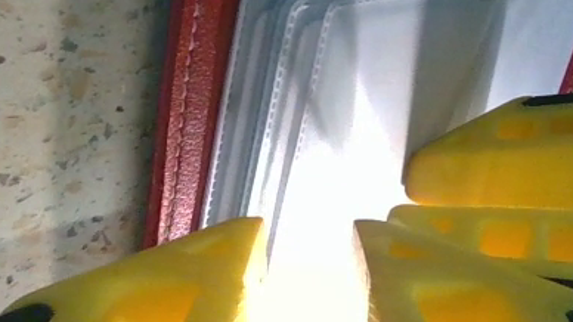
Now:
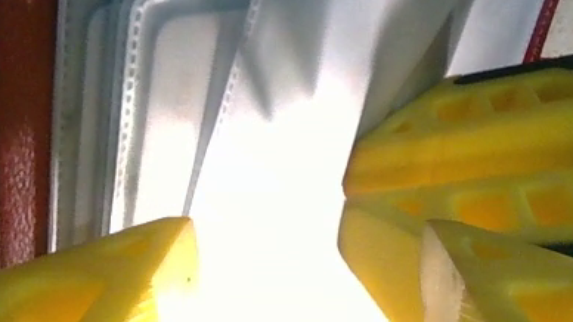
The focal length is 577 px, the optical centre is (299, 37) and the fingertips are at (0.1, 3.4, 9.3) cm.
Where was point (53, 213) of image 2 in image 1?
[211, 178]
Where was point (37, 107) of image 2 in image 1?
[213, 88]
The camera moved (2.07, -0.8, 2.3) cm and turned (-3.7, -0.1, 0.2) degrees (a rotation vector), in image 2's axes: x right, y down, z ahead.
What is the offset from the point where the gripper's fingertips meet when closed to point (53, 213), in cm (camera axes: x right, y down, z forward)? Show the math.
Match in image 1: (211, 178)
Lens distortion: small
With the camera's turn undone = (211, 178) rotated by (3.7, 0.1, -0.2) degrees = (214, 139)
Shift in x = 214 - 53 = 161 px
Pixels from centre = 214 - 299 = -85 px
Depth = (focal length * move right - pixels from centre * move ahead) / shift = (577 * 2.07 - (-85) * 2.3) / 161 = (1194.39 - (-195.5)) / 161 = 1389.89 / 161 = 8.6 cm
Right of the camera = (x - centre x) * depth / focal length = (53 - 299) * 8.6 / 577 = -3.7 cm
Down from the camera = (y - centre y) * depth / focal length = (213 - 37) * 8.6 / 577 = 2.6 cm
From the fingertips = (right, down, depth) - fingertips = (-3.7, 2.6, 8.6) - (0.1, 3.4, 9.3) = (-3.8, -0.8, -0.7) cm
Would the fingertips close on that exact spot? maybe
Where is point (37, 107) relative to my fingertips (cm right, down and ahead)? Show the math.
Match in image 1: (213, 88)
Lens distortion: small
With the camera's turn undone = (213, 88) rotated by (3.7, 0.1, -0.2) degrees = (214, 51)
Shift in x = 214 - 37 = 177 px
Pixels from centre = 214 - 299 = -85 px
Depth = (focal length * move right - pixels from centre * move ahead) / shift = (577 * 2.07 - (-85) * 2.3) / 177 = (1194.39 - (-195.5)) / 177 = 1389.89 / 177 = 7.9 cm
Right of the camera = (x - centre x) * depth / focal length = (37 - 299) * 7.9 / 577 = -3.6 cm
Down from the camera = (y - centre y) * depth / focal length = (107 - 37) * 7.9 / 577 = 1.0 cm
From the fingertips = (right, down, depth) - fingertips = (-3.6, 1.0, 7.9) - (0.1, 3.4, 9.3) = (-3.7, -2.4, -1.4) cm
Would the fingertips close on that exact spot? no
